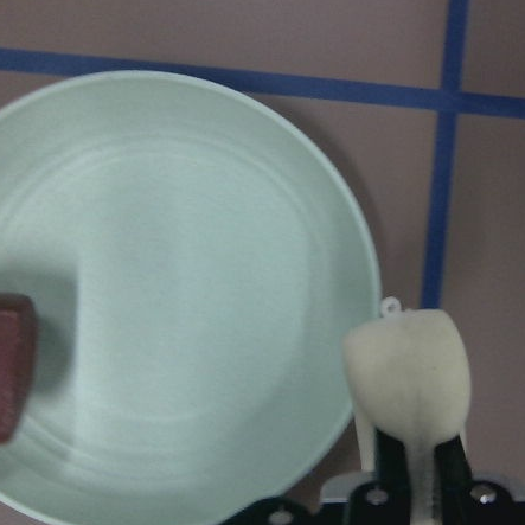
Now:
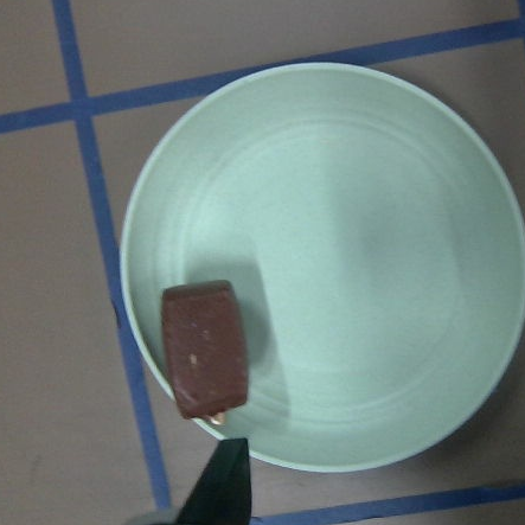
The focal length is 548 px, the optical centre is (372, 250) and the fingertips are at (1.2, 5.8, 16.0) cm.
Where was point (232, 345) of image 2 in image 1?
[4, 375]
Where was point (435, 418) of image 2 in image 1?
[234, 495]
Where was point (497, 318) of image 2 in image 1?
[327, 401]
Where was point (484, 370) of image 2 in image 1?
[298, 454]
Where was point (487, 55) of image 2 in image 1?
[396, 119]
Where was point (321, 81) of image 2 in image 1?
[202, 99]
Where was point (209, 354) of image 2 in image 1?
out of view
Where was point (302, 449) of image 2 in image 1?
[71, 502]
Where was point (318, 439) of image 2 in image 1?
[94, 492]
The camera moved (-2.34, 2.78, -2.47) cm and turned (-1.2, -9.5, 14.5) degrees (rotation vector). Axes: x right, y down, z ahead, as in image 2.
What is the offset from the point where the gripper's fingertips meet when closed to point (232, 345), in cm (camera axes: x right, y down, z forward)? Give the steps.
In image 1: (4, 375)
Lens distortion: small
Without the rotation = (4, 375) rotated by (1.2, 9.5, -14.5) degrees = (161, 423)
Disparity in y = 423 − 345 = 78 px
Pixels from centre = 423 − 250 = 173 px
Depth = (focal length × move down − pixels from centre × move ahead) / disparity = (548 × 2.78 − 173 × (-2.47)) / 78 = (1523.44 − (-427.31)) / 78 = 1950.75 / 78 = 25.0 cm
Right of the camera = (x − centre x) × depth / focal length = (232 − 372) × 25.0 / 548 = -6.4 cm
Down from the camera = (y − centre y) × depth / focal length = (345 − 250) × 25.0 / 548 = 4.3 cm
From the fingertips = (right, down, depth) − fingertips = (-6.4, 4.3, 25.0) − (1.2, 5.8, 16.0) = (-7.6, -1.5, 9.0) cm
Between the fingers? no
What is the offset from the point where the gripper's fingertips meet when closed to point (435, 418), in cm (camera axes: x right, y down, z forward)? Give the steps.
In image 1: (234, 495)
Lens distortion: small
Without the rotation = (234, 495) rotated by (1.2, 9.5, -14.5) degrees = (389, 492)
Disparity in y = 492 − 418 = 74 px
Pixels from centre = 492 − 250 = 242 px
Depth = (focal length × move down − pixels from centre × move ahead) / disparity = (548 × 2.78 − 242 × (-2.47)) / 74 = (1523.44 − (-597.74)) / 74 = 2121.18 / 74 = 28.7 cm
Right of the camera = (x − centre x) × depth / focal length = (435 − 372) × 28.7 / 548 = 3.3 cm
Down from the camera = (y − centre y) × depth / focal length = (418 − 250) × 28.7 / 548 = 8.8 cm
From the fingertips = (right, down, depth) − fingertips = (3.3, 8.8, 28.7) − (1.2, 5.8, 16.0) = (2.1, 3.0, 12.7) cm
Between the fingers? no
